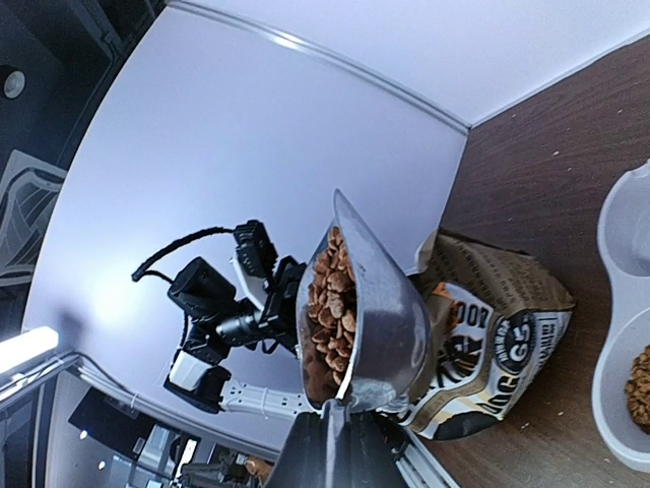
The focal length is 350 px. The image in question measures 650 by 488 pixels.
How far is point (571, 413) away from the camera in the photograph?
277mm

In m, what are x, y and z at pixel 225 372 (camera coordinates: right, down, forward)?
(-0.204, 0.257, 0.624)

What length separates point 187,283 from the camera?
1.180 feet

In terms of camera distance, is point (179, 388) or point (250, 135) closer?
point (179, 388)

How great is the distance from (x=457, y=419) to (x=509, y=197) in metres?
0.43

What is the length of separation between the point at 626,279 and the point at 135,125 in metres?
0.98

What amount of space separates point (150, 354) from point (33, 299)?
14.89 inches

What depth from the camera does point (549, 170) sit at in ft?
1.56

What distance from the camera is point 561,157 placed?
1.501 feet

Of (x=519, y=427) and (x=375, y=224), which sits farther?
(x=375, y=224)

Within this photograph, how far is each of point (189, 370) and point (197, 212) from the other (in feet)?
1.27

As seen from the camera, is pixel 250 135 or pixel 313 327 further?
pixel 250 135

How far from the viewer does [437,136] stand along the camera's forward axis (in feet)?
2.91

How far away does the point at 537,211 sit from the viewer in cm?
47.8

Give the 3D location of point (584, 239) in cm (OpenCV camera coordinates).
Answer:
(32.9, -0.3, 36.2)

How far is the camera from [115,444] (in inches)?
27.60

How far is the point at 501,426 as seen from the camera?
0.37m

